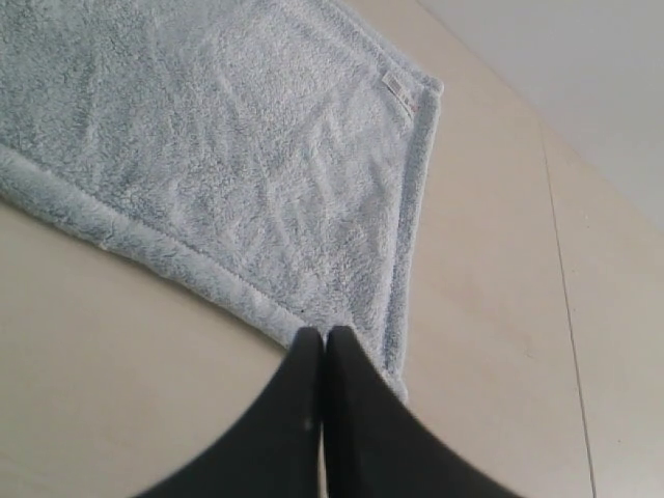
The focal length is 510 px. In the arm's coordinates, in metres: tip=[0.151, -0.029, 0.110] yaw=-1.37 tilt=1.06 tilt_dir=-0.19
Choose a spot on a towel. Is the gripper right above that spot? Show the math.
Towel: pixel (236, 145)
Going straight down, the gripper lands at: (142, 450)
Gap right in the image ≈ 0.021 m
Gap up in the image ≈ 0.176 m
Image right, in the arm's axes = (cos(yaw), sin(yaw)) = (cos(-1.37), sin(-1.37)) = (0.199, -0.980)
Image up, in the arm's axes = (-sin(yaw), cos(yaw)) = (0.980, 0.199)
Move = gap right · image right + gap up · image up = 0.021 · (0.199, -0.980) + 0.176 · (0.980, 0.199) = (0.177, 0.014) m
New position = tip + move = (0.151, -0.029) + (0.177, 0.014) = (0.328, -0.015) m
Length of the move = √(0.177² + 0.014²) = 0.178 m
Lined up (within 0.02 m)? 0.178 ≥ 0.02, so no
